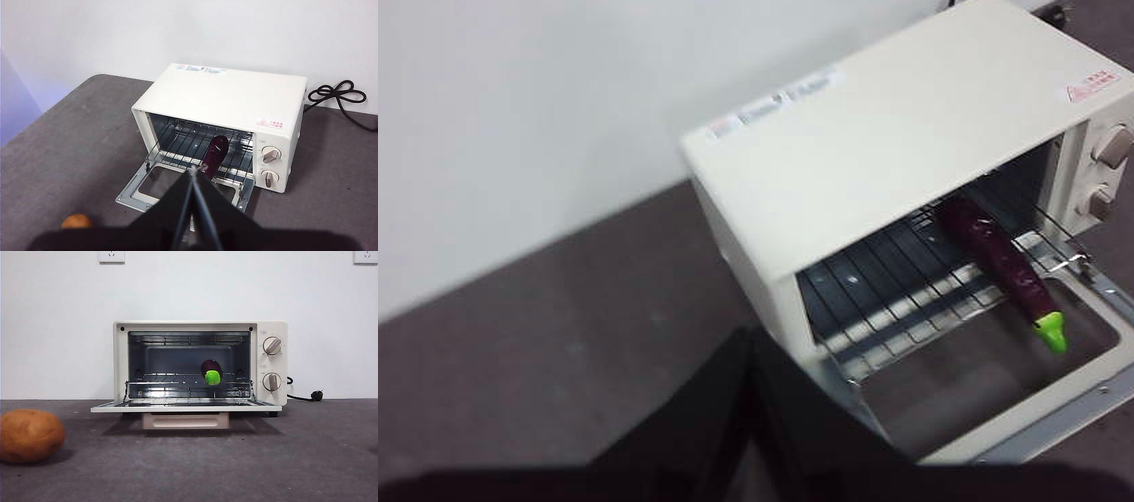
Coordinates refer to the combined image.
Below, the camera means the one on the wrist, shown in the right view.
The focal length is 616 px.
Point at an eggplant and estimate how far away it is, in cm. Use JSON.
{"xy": [1004, 263], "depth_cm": 56.3}
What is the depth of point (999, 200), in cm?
63.8
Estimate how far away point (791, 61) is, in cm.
80.8
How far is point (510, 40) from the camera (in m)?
0.628
